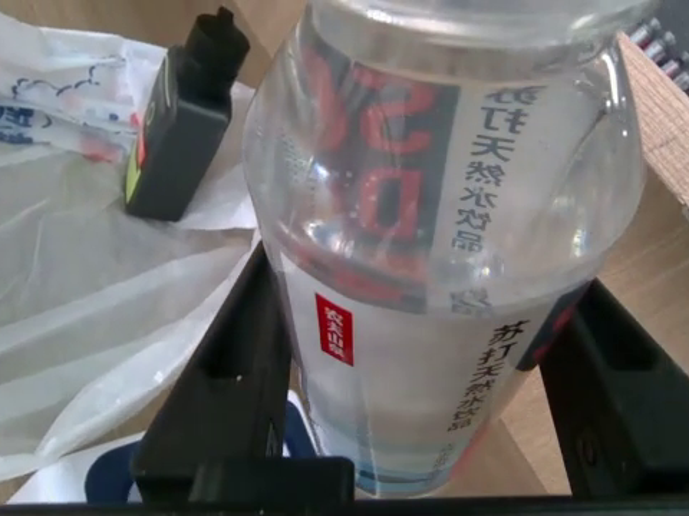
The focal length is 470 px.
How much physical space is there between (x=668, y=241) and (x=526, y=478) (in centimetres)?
22.0

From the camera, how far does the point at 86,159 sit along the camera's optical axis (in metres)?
0.32

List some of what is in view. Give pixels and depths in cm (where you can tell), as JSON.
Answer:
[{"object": "black pump bottle", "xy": [180, 129], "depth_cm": 27.0}, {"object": "clear water bottle", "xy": [438, 215]}, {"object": "white shopping bag", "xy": [36, 287], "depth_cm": 25.7}]

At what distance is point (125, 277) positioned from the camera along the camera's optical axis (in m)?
0.29

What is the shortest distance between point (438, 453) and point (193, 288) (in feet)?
0.75

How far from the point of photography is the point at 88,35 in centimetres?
32.4

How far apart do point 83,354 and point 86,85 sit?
0.20 meters

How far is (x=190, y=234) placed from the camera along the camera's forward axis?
32.7 cm

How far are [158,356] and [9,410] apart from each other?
7.6 cm

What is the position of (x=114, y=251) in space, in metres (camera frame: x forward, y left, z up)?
(0.293, 0.141, 0.004)

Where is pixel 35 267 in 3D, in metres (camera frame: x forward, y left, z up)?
(0.262, 0.169, -0.005)

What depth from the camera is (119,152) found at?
334 mm

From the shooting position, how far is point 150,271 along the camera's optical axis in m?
0.30

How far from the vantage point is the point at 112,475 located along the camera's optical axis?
0.17 m

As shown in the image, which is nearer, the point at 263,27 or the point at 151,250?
the point at 151,250

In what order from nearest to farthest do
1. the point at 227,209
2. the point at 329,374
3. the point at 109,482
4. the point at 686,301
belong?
the point at 329,374
the point at 109,482
the point at 686,301
the point at 227,209

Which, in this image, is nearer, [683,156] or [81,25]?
[683,156]

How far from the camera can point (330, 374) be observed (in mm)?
91
